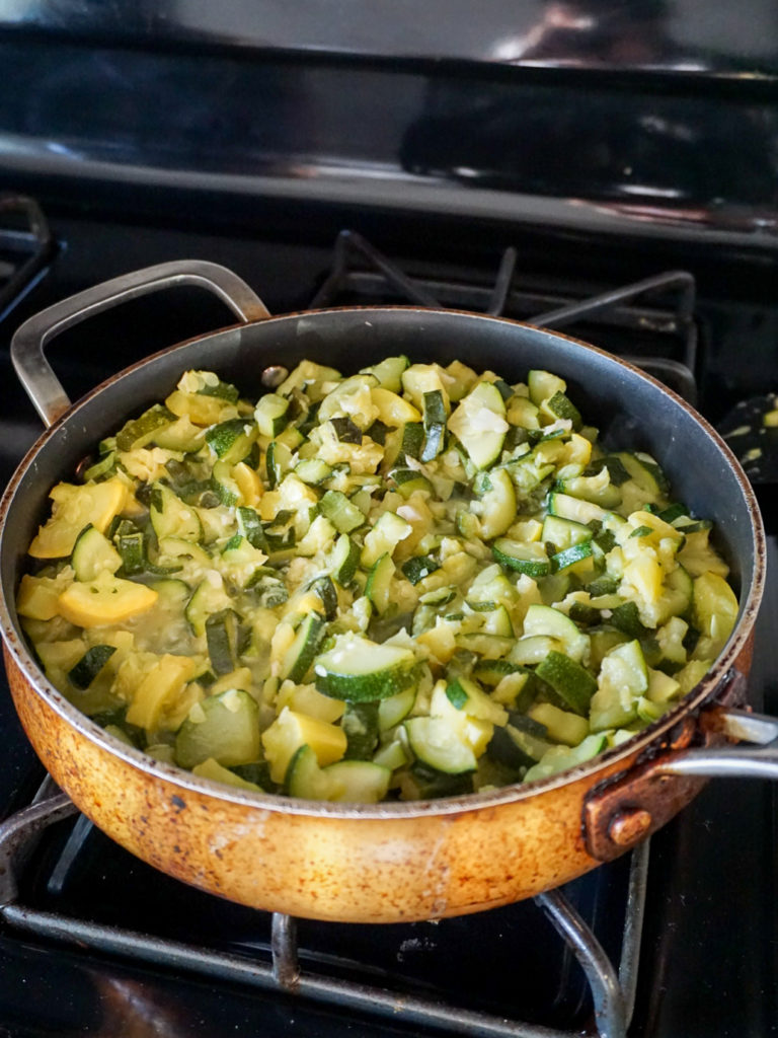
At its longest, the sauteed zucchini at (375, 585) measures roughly 27.7 cm.
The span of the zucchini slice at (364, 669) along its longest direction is 3.6 cm.
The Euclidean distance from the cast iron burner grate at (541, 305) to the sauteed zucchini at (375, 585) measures 24.1 cm.
